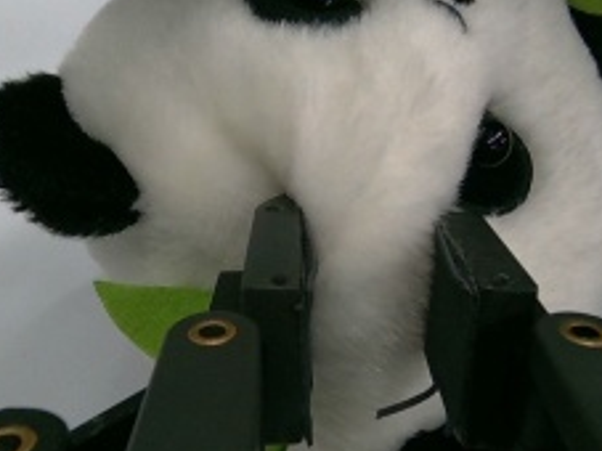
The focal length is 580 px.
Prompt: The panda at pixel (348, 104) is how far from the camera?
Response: Roughly 0.117 metres

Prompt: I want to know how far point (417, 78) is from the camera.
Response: Roughly 0.117 metres

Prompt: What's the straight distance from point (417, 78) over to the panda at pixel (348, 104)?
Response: Roughly 0.015 metres

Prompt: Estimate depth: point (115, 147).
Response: Roughly 0.113 metres

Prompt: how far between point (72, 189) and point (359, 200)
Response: Roughly 0.049 metres

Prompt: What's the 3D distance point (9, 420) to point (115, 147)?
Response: Roughly 0.063 metres

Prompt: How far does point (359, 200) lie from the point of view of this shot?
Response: Roughly 0.097 metres

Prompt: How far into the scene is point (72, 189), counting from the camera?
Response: Roughly 0.099 metres

